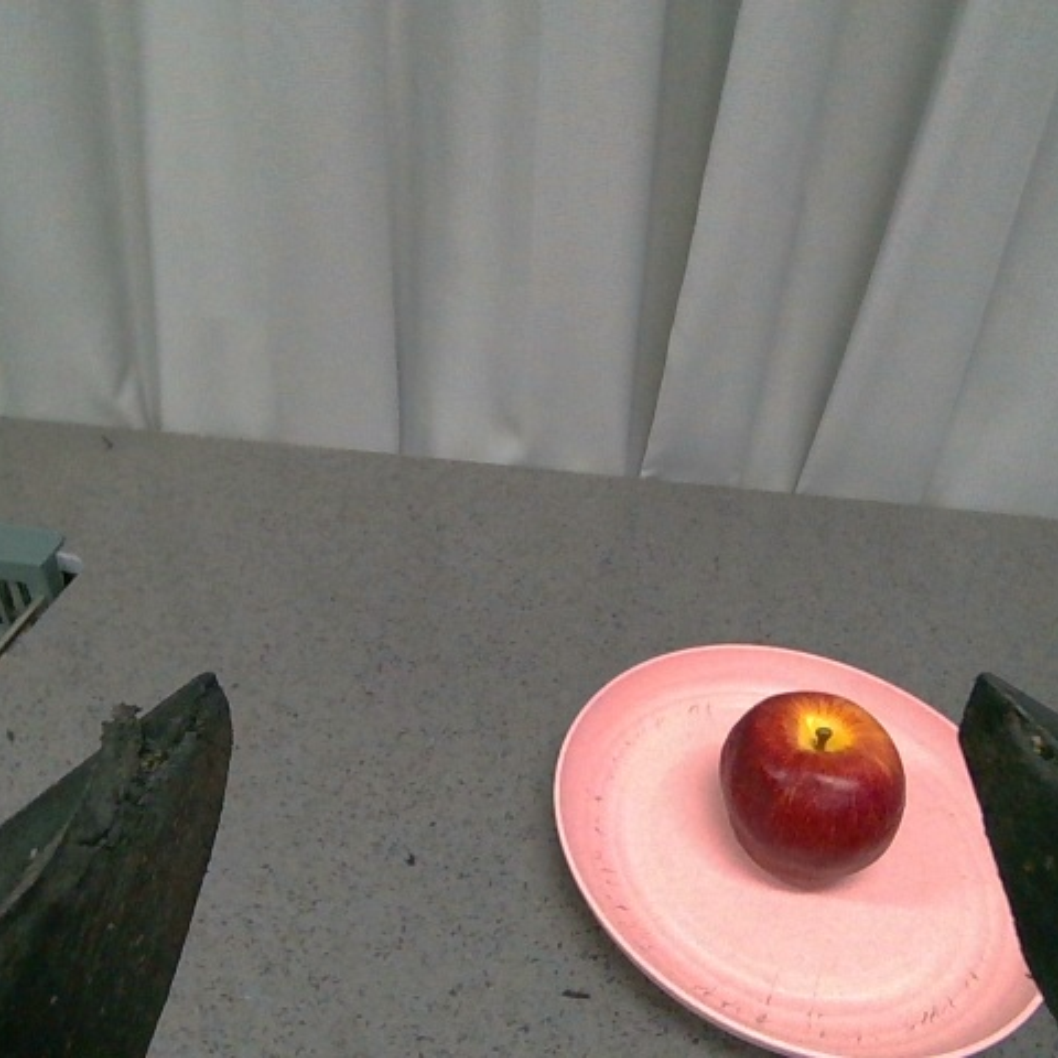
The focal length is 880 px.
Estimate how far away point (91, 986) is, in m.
0.073
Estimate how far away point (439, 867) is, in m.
0.407
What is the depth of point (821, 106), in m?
0.565
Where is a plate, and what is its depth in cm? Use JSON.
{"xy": [891, 964], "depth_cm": 37.2}
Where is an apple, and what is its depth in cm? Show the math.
Location: (812, 770)
Edge pixels: (777, 696), (848, 874)
Size in pixels = √((848 - 777)² + (874 - 696)²) = 192 px
Real size ≈ 8.0 cm
Depth = focal length · real size / size in pixels = 880 · 8.0 / 192 = 36.7 cm
